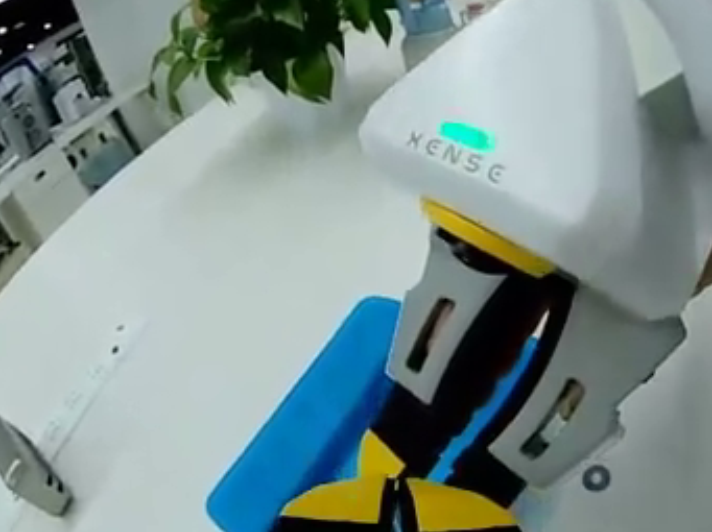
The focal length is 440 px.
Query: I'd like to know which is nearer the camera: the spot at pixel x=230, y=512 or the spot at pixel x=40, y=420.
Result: spot at pixel x=230, y=512
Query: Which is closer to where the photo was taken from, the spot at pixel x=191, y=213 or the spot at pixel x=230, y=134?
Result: spot at pixel x=191, y=213
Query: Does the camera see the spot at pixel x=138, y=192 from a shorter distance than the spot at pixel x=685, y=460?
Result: No.
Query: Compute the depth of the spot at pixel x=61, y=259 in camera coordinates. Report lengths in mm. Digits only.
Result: 662
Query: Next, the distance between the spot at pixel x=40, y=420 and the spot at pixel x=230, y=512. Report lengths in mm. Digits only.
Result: 334
